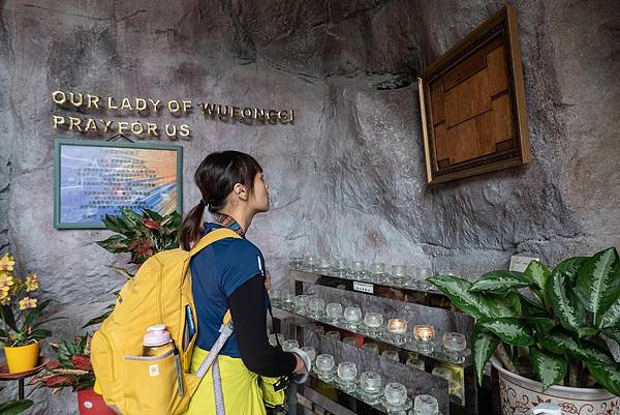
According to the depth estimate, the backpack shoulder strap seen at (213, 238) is 5.0ft from the camera.
